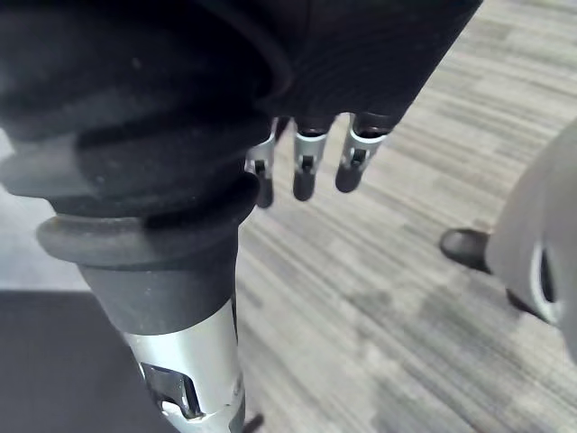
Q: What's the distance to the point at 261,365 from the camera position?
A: 67.4 cm
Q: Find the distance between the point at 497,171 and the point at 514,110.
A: 12.4 cm
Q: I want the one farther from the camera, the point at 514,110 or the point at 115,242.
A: the point at 514,110
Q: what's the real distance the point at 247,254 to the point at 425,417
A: 51.6 cm
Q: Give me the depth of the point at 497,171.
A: 51.1 cm
